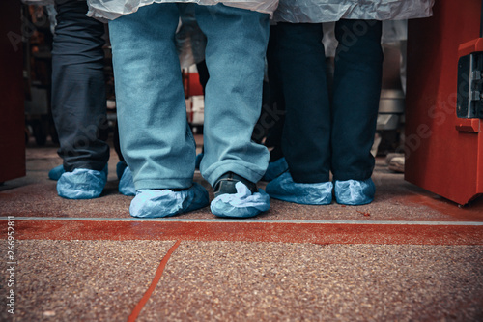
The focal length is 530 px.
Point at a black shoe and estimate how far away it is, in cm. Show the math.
Location: (230, 184)
Endpoints: (214, 185), (255, 184)
Apparent size = √((255 − 214)² + (185 − 184)²) = 41 px
Actual size ≈ 11.2 cm
Distance = focal length × actual size / apparent size = 530 × 11.2 / 41 = 144.8 cm
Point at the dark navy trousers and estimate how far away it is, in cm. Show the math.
Location: (325, 111)
Endpoints: (328, 179), (340, 20)
Apparent size = √((340 − 328)² + (179 − 20)²) = 159 px
Actual size ≈ 49.1 cm
Distance = focal length × actual size / apparent size = 530 × 49.1 / 159 = 163.7 cm
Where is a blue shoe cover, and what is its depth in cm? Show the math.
Location: (168, 201)
Endpoints: (129, 207), (208, 196)
Apparent size = √((208 − 129)² + (207 − 196)²) = 80 px
Actual size ≈ 21.8 cm
Distance = focal length × actual size / apparent size = 530 × 21.8 / 80 = 144.4 cm
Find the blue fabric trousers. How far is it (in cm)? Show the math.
Location: (165, 94)
Endpoints: (186, 187), (192, 5)
Apparent size = √((192 − 186)² + (187 − 5)²) = 182 px
Actual size ≈ 50.4 cm
Distance = focal length × actual size / apparent size = 530 × 50.4 / 182 = 146.8 cm
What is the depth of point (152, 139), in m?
1.46
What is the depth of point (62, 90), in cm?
170.8
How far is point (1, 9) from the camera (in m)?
1.82
